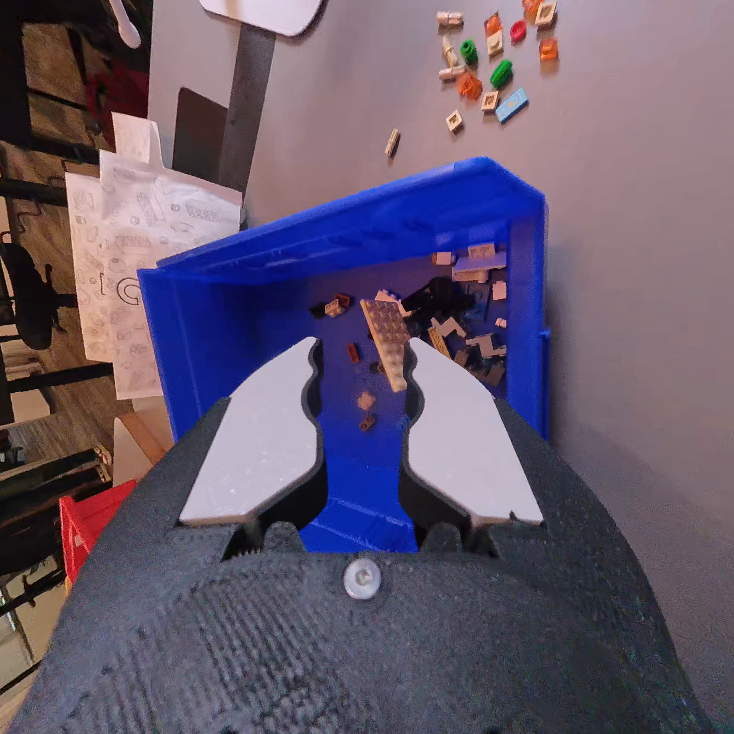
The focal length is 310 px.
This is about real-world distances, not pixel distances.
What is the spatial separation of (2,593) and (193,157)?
16.879ft

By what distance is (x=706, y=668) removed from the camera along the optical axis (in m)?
0.190

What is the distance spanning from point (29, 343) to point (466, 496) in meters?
2.631

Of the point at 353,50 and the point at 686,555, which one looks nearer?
the point at 686,555

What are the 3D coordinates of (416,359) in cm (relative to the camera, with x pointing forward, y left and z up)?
(11.3, -1.8, 0.3)

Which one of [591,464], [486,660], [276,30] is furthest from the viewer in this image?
[276,30]

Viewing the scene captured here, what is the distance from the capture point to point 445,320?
0.224m

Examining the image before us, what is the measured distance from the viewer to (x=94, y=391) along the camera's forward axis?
296.7 cm

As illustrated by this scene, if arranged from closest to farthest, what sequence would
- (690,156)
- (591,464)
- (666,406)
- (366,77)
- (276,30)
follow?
1. (690,156)
2. (666,406)
3. (591,464)
4. (366,77)
5. (276,30)

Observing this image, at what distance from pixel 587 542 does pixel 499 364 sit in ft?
0.517

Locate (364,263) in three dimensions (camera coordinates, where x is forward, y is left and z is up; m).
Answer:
(0.247, 0.002, 0.081)

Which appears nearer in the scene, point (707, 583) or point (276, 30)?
point (707, 583)

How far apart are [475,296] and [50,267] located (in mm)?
2592

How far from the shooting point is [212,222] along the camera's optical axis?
0.298 m

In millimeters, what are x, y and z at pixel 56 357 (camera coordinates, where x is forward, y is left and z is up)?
(3340, 3326, 104)

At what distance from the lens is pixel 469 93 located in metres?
0.189

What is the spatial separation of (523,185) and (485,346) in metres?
0.097

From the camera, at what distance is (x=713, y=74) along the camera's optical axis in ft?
0.459

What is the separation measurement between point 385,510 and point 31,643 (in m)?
5.668

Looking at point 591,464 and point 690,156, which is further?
point 591,464

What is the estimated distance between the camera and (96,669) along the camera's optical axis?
41 millimetres

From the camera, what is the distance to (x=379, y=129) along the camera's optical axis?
0.226 metres

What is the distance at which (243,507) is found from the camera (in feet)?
0.210
